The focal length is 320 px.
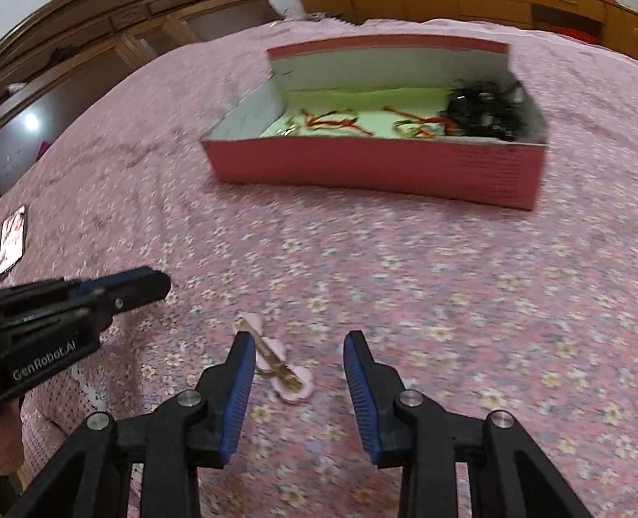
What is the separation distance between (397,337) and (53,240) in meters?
0.428

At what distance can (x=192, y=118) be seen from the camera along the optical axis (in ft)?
1.479

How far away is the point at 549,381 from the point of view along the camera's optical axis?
10.8 cm

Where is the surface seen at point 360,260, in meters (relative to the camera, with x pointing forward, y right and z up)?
(0.185, 0.024, -0.001)

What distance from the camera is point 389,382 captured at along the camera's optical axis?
8.7 cm

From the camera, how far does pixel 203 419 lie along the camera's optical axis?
7.1cm

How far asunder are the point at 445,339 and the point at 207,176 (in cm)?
26.2

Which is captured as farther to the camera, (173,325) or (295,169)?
(295,169)

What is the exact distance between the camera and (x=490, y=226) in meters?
0.180

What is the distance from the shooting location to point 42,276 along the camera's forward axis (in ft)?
0.874

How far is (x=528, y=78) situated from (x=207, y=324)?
47.8 cm

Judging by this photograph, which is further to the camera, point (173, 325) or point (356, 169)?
point (356, 169)

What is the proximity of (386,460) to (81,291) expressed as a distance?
0.172 metres

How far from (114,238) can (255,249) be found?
0.551ft

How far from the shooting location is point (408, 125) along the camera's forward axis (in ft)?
0.912

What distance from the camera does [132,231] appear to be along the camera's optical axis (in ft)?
0.870

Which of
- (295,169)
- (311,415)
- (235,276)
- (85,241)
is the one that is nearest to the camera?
(311,415)

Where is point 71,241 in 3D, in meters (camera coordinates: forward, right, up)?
(0.291, -0.296, 0.021)

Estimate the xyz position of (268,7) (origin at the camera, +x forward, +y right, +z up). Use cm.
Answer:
(137.2, -26.5, 146.4)

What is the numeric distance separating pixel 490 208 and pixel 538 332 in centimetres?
9.7

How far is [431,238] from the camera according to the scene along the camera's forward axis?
183 mm

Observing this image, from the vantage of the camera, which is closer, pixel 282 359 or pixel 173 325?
pixel 282 359

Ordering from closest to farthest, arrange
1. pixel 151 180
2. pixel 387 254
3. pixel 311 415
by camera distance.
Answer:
pixel 311 415 < pixel 387 254 < pixel 151 180
